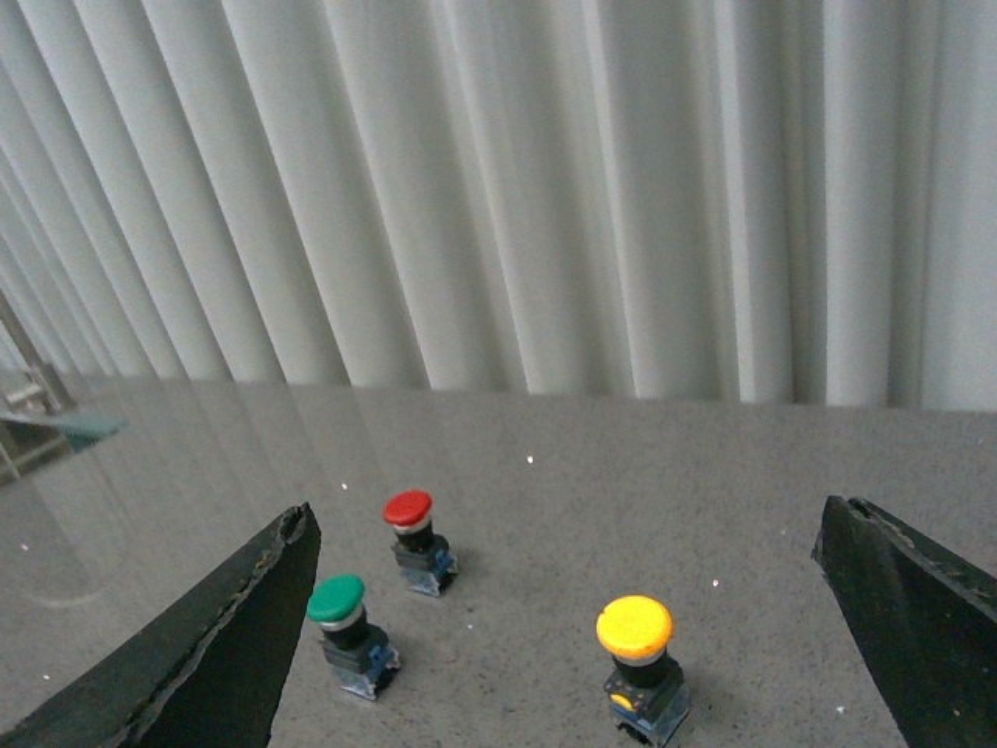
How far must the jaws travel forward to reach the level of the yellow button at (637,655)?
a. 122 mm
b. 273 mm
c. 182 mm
a
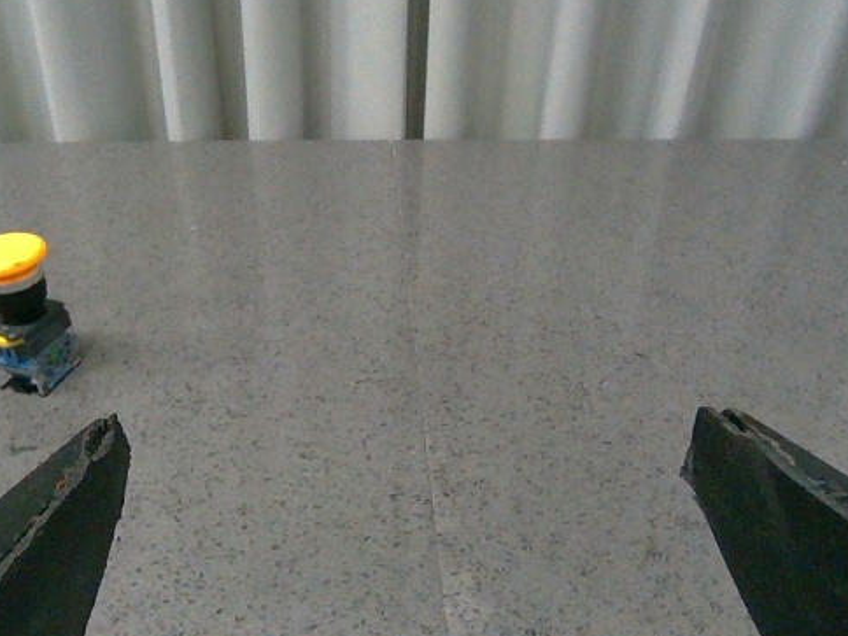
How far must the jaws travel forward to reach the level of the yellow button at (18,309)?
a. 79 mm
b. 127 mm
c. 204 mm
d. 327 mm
c
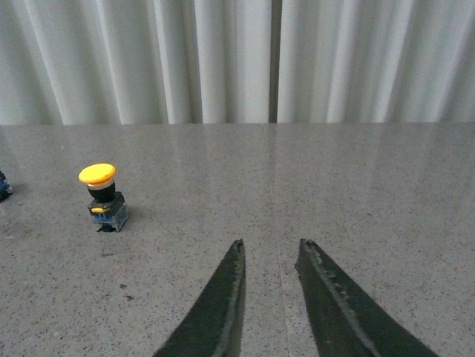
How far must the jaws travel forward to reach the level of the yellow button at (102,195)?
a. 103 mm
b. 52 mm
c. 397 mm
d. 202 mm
d
